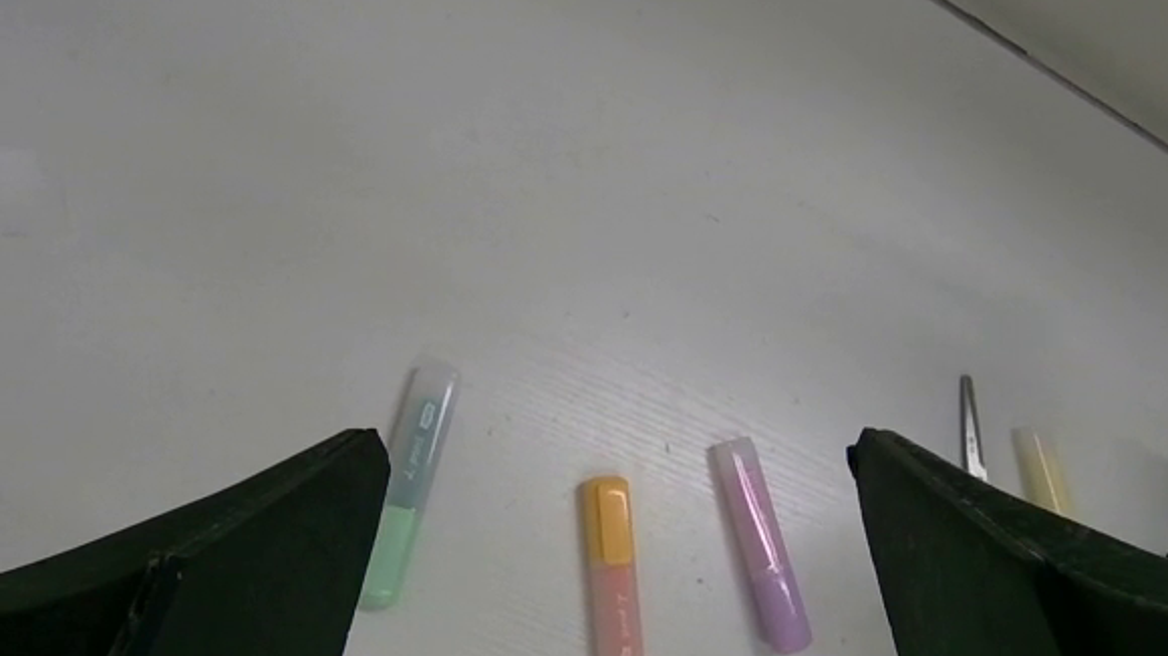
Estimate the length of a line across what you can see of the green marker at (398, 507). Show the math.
True size ≈ 12.2 cm
Opposite edges: (370, 608), (439, 362)
Size in the image = √((439 − 370)² + (608 − 362)²) = 255 px
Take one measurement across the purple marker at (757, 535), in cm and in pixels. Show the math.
True size ≈ 11.7 cm
Opposite edges: (729, 440), (792, 652)
Size in the image = √((792 − 729)² + (652 − 440)²) = 221 px
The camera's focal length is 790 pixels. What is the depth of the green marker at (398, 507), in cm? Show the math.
Depth = focal length × true size ÷ size in the image = 790 × 12.2 ÷ 255 = 37.8 cm
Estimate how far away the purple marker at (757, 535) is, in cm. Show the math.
Depth = focal length × true size ÷ size in the image = 790 × 11.7 ÷ 221 = 41.8 cm
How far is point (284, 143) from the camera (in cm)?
40.8
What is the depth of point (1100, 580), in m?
0.076
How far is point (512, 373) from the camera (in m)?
0.418
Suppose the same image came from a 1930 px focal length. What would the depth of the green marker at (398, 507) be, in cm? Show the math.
Depth = focal length × true size ÷ size in the image = 1930 × 12.2 ÷ 255 = 92.3 cm
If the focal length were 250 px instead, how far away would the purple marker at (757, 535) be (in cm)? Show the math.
Depth = focal length × true size ÷ size in the image = 250 × 11.7 ÷ 221 = 13.2 cm
